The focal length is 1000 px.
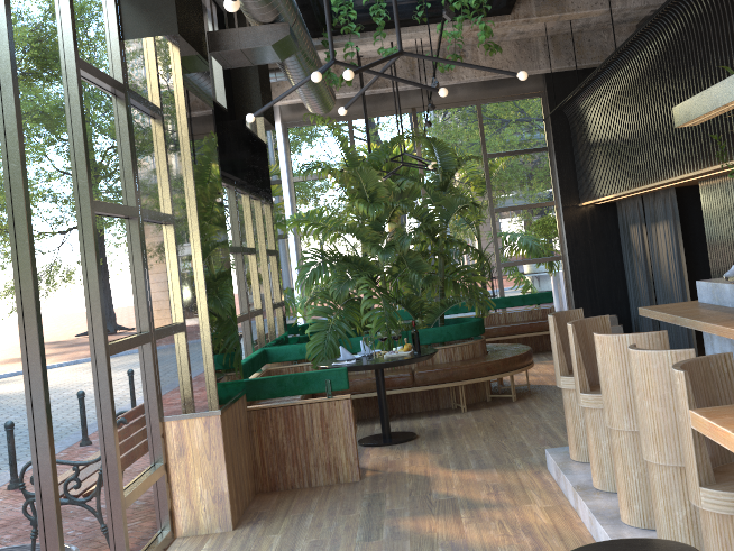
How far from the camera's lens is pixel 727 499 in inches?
134

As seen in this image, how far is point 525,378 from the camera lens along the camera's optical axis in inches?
469

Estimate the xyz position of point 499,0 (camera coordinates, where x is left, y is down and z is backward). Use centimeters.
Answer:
(-133, -275, -977)

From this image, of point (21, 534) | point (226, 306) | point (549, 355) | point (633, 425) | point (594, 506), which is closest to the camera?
point (21, 534)

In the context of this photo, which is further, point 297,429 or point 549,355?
point 549,355

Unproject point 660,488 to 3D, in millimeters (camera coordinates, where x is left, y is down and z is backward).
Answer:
(-1250, 903, -4282)

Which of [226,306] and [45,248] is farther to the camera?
[226,306]

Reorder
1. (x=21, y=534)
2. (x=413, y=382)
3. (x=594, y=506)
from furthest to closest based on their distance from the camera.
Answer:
1. (x=413, y=382)
2. (x=594, y=506)
3. (x=21, y=534)

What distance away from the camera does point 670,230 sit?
11.4 meters

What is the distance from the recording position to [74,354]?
17.2ft

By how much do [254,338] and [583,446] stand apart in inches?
189

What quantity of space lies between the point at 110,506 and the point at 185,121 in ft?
8.15

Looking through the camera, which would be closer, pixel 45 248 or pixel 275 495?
pixel 45 248

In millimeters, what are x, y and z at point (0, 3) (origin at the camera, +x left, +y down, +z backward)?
(1697, -1257, -4575)

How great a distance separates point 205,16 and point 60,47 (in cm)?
456

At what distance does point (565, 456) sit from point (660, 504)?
2579mm

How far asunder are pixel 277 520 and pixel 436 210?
203 inches

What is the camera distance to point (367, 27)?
1029 cm

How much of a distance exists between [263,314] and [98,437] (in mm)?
5139

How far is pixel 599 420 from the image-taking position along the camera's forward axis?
227 inches

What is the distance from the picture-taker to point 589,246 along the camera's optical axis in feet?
47.4

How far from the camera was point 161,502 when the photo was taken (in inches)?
258

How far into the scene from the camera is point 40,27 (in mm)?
5200
